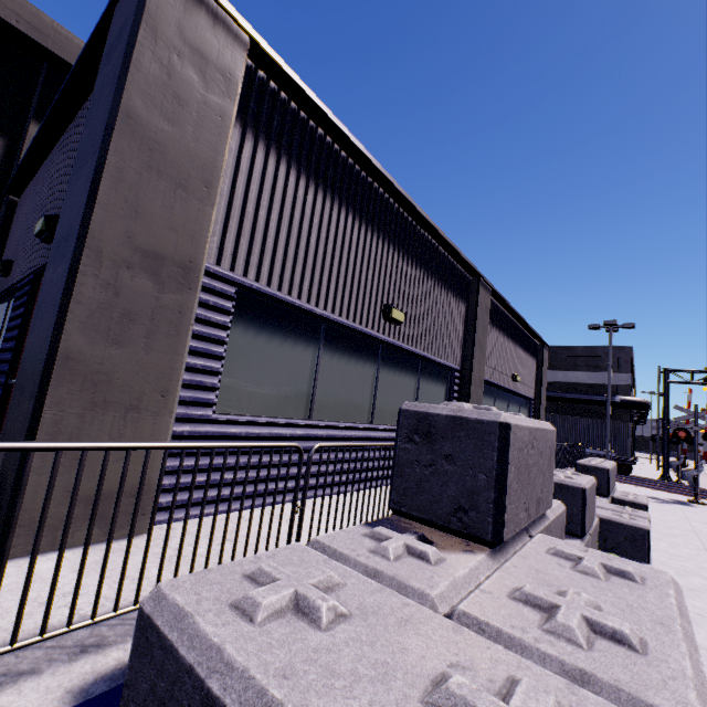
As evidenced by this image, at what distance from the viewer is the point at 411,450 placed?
3.07m

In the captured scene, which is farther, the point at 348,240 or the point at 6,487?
the point at 348,240

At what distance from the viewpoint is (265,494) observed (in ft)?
7.95

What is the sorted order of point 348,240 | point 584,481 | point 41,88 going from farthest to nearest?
point 41,88 > point 584,481 > point 348,240

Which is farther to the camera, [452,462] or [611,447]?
[611,447]

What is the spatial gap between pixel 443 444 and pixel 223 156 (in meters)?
3.45

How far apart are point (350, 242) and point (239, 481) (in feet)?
12.0

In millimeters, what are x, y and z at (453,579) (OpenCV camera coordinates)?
(577, 1303, 2039)

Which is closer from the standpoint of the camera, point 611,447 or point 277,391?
point 277,391

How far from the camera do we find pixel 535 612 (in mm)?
1785

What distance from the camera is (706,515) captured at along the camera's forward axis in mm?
15484

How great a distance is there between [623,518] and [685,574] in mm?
1402

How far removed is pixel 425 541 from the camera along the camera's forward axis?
2529mm

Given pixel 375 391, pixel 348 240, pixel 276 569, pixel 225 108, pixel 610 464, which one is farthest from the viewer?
pixel 610 464

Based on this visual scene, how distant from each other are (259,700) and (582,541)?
297 inches

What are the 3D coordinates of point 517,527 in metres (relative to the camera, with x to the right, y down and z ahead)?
(1.32, 1.40, 2.85)

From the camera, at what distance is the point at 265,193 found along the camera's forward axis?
418 cm

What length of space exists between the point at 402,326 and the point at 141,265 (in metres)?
4.54

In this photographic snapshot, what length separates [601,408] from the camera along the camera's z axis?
31469 millimetres

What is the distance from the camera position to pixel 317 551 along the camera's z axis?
7.07 feet

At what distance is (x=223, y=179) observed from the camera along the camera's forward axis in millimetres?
3766

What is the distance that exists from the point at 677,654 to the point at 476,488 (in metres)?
1.25

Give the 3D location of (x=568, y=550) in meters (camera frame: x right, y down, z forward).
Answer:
(1.60, 1.46, 2.62)
